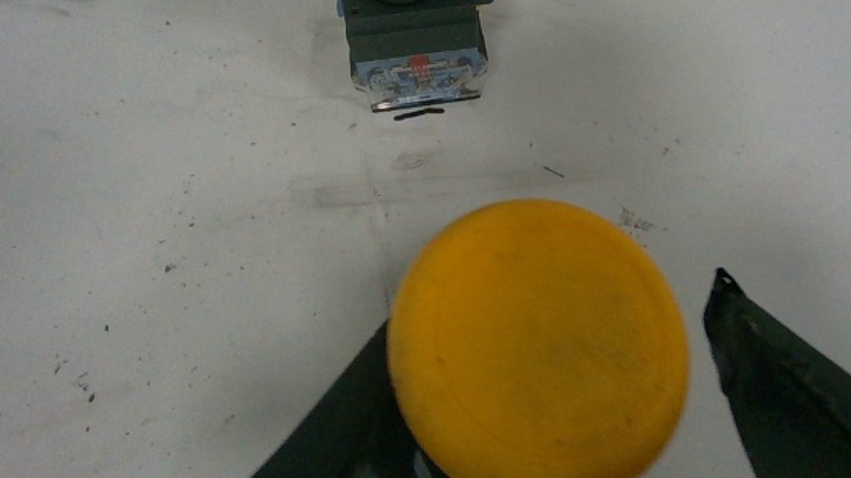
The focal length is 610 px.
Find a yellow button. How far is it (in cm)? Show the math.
Position in the image: (539, 342)
Endpoints: (428, 244), (648, 464)
Size in pixels = sqrt((648 - 428)^2 + (464 - 244)^2) = 311 px
Physical size ≈ 3.7 cm
Distance = focal length * physical size / size in pixels = 610 * 3.7 / 311 = 7.3 cm
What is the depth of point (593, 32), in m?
0.188
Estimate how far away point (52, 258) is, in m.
0.156
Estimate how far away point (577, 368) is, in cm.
7.2
